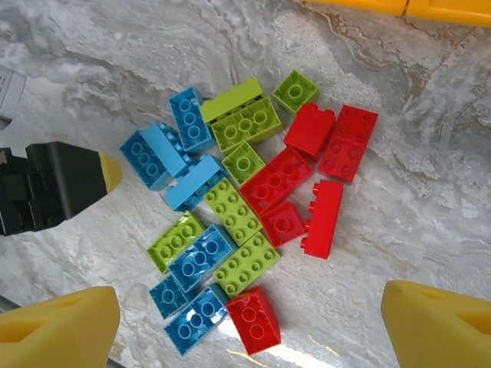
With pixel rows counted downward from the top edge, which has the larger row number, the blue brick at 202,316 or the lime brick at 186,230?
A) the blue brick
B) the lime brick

A

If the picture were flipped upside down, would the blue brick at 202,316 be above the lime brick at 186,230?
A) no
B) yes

B

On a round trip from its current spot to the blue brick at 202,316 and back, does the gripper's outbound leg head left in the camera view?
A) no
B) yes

B

